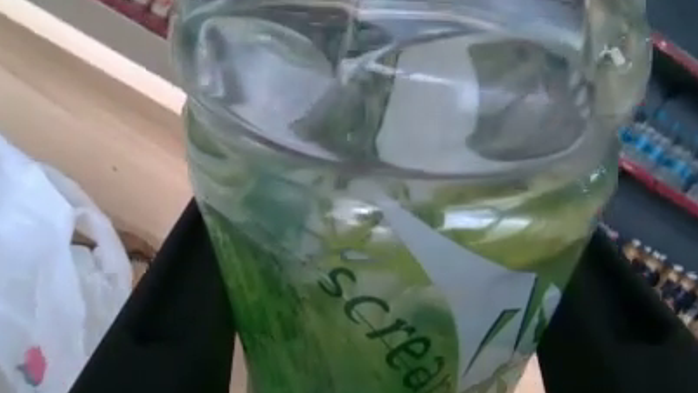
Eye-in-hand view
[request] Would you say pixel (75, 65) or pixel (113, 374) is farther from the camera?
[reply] Pixel (75, 65).
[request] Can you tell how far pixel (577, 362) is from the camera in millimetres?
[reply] Roughly 88 mm.
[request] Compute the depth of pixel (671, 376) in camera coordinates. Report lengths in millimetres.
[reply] Roughly 77 mm.
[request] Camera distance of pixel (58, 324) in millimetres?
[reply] Roughly 348 mm.
